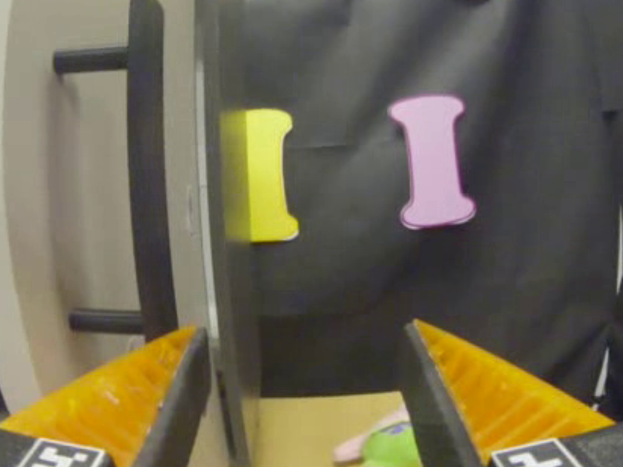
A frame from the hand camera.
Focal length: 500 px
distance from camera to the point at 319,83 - 40.8 in
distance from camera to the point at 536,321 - 43.8 in
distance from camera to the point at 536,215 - 42.0 in
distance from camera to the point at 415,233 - 42.5 in
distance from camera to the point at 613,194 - 41.2 in
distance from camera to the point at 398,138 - 41.4 in
